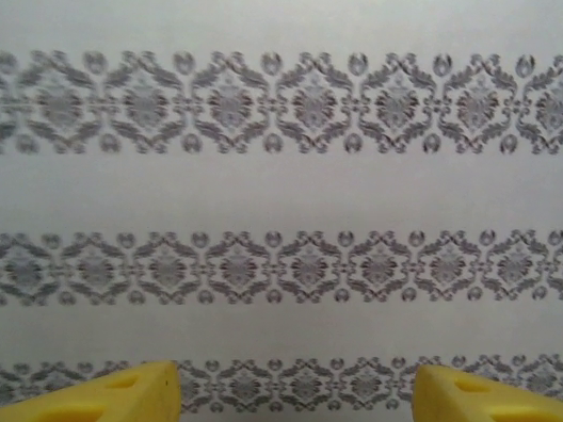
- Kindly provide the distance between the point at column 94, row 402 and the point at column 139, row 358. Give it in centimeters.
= 35.1
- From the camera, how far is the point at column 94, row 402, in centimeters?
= 7.1
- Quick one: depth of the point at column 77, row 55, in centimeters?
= 29.0
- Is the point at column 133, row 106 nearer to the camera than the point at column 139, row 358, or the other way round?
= point at column 133, row 106
